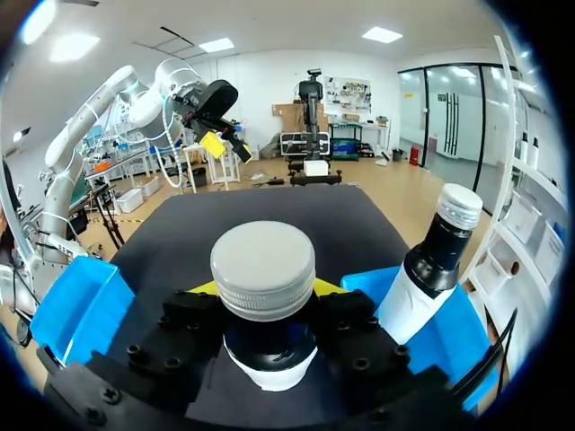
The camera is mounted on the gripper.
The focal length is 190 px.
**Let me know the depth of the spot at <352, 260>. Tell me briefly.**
About 0.32 m.

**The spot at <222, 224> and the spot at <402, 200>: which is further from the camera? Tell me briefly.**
The spot at <402, 200> is more distant.

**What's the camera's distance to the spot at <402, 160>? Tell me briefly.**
Roughly 3.49 m.

